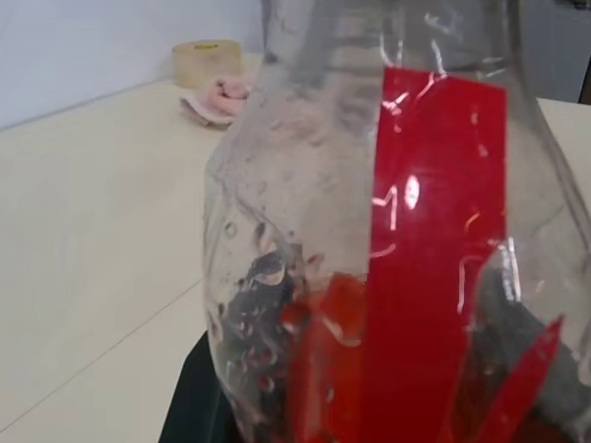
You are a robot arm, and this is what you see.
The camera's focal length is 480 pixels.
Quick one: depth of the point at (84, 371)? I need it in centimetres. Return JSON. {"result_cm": 27.0}
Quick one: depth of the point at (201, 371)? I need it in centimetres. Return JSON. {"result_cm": 7.0}
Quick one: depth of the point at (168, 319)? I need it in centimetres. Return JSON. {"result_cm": 30.3}
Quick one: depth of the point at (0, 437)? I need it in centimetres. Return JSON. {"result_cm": 23.9}
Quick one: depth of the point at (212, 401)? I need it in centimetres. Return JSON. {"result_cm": 6.6}
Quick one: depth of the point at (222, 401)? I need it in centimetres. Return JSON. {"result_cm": 6.5}
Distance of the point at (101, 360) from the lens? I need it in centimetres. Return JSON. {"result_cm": 27.6}
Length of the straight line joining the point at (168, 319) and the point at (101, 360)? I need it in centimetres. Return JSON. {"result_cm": 4.5}
